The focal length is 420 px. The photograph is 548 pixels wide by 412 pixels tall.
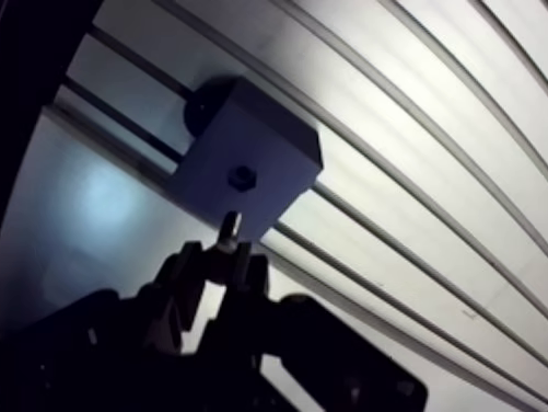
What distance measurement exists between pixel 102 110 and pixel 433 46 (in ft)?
0.889

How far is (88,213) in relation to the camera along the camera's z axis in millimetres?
355

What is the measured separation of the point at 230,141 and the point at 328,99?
0.096 m

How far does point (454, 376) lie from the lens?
0.446 metres

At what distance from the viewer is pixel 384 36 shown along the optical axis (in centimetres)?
28.4

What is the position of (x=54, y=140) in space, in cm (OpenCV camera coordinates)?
(-18.9, -5.6, 32.1)

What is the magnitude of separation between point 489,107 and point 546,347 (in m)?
0.346

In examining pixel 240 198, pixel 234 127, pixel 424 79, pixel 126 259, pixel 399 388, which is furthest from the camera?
pixel 126 259

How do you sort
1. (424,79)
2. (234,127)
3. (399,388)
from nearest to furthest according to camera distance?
(399,388) → (234,127) → (424,79)

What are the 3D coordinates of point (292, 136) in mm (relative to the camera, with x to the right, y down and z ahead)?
(12, -45, 272)

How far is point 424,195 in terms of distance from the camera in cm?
35.3

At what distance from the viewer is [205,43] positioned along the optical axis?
29.4cm

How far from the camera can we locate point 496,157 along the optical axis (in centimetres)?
32.4

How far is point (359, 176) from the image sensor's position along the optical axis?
34.1 centimetres

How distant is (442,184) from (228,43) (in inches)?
8.31

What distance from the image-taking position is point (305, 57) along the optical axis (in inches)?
11.65

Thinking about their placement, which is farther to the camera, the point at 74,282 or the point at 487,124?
the point at 74,282

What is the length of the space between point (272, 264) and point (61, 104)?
23.6 cm

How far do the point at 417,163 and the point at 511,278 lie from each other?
188 millimetres

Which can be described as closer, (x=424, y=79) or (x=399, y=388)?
(x=399, y=388)

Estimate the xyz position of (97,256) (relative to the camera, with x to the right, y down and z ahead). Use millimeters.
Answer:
(-171, 48, 378)

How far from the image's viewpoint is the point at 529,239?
361mm

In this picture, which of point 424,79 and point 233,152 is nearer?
point 233,152
